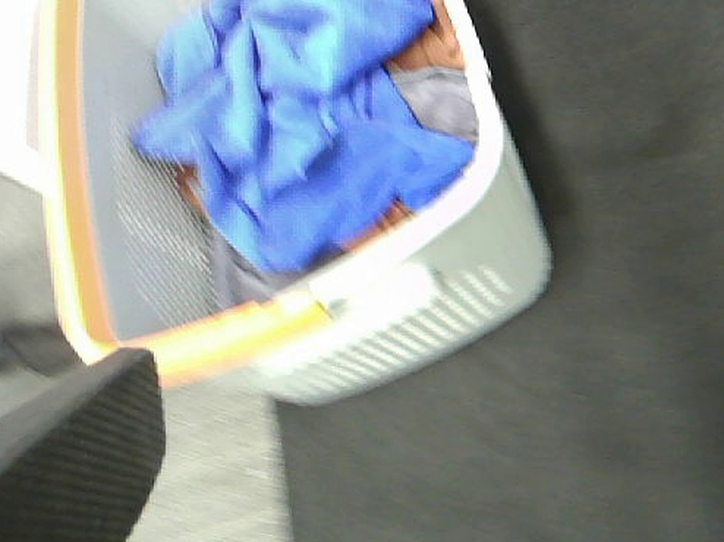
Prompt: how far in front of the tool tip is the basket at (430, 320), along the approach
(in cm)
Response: Still 29.0 centimetres.

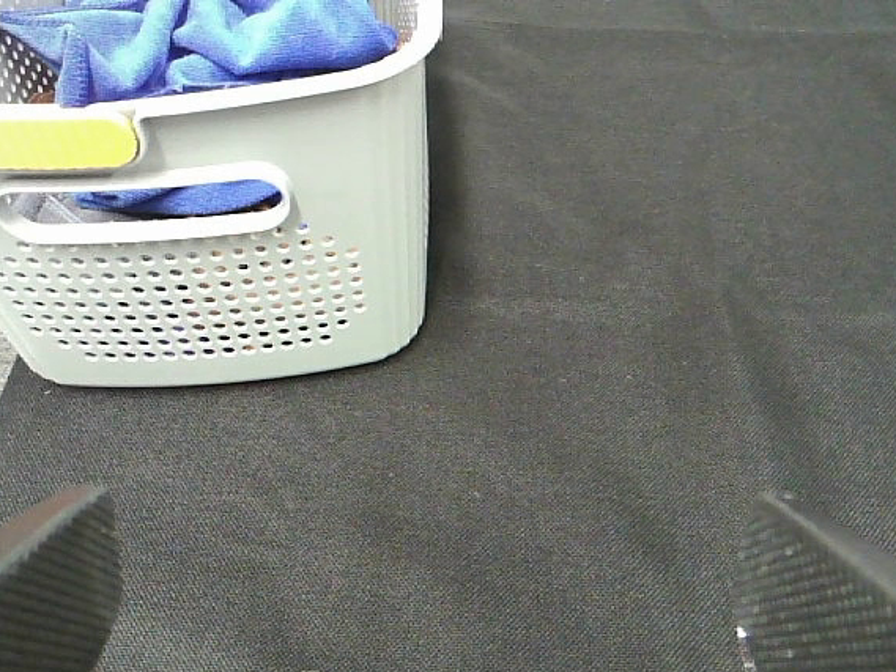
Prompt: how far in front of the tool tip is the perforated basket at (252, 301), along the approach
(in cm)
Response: Still 26.8 centimetres.

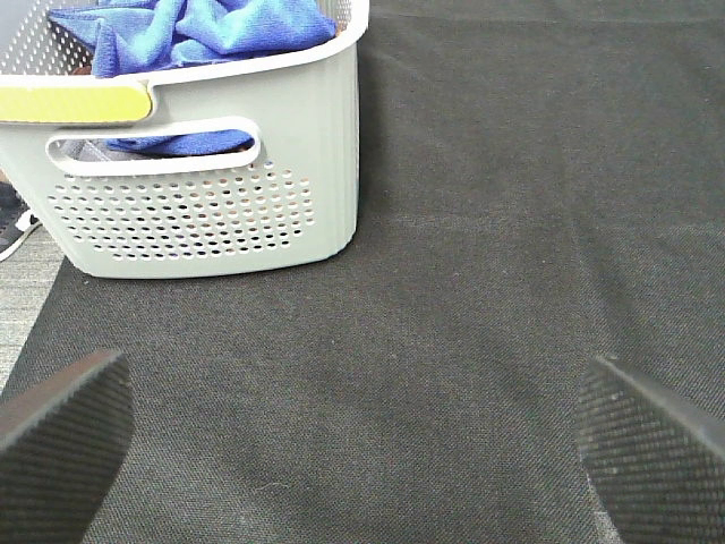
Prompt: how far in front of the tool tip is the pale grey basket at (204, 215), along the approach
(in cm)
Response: Still 26.9 centimetres.

